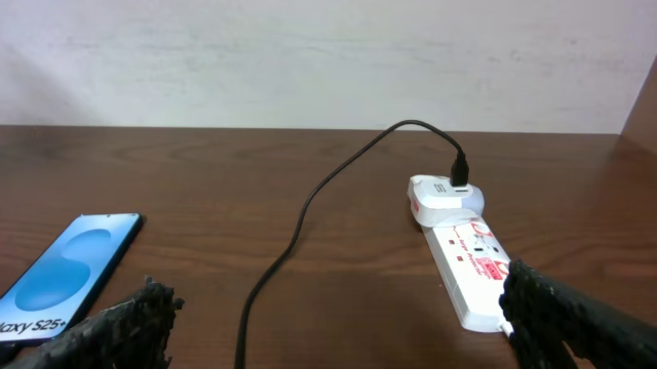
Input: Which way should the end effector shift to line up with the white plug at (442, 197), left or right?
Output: right
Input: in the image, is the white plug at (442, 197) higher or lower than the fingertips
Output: higher
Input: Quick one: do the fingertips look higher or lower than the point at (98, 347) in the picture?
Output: higher
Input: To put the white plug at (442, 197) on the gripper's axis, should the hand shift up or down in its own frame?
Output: down
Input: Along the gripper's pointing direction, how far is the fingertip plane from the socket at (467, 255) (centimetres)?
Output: 17.8 cm
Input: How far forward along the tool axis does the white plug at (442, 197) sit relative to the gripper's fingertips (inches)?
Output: 8.9 in
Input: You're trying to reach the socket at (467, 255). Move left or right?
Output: right
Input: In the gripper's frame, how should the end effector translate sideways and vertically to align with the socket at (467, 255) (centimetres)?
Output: right 12.9 cm and down 11.6 cm
